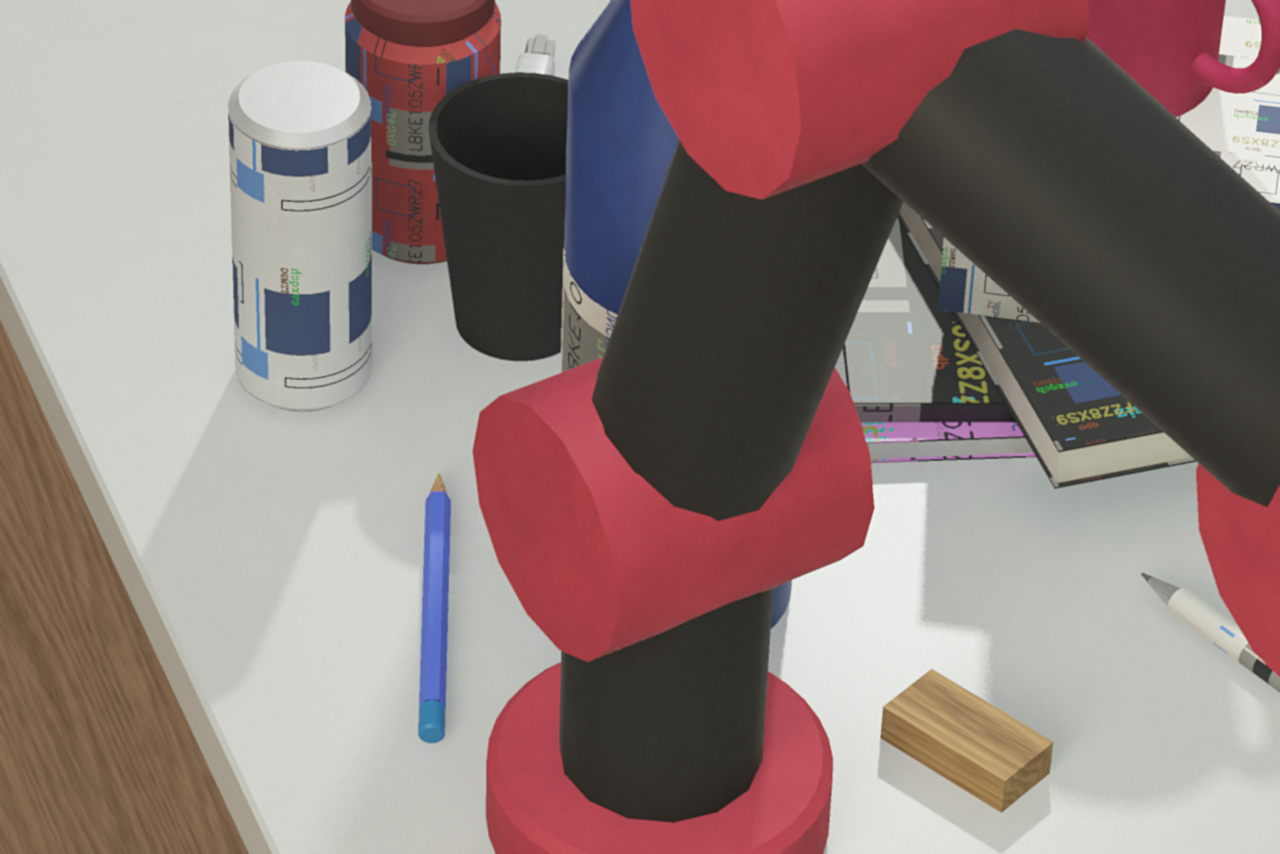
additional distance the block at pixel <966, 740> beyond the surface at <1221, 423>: 0.33 m
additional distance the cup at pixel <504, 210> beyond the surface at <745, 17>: 0.50 m
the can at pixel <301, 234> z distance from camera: 1.91 m
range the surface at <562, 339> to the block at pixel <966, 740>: 0.20 m
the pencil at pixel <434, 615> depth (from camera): 1.87 m
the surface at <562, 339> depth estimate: 1.82 m
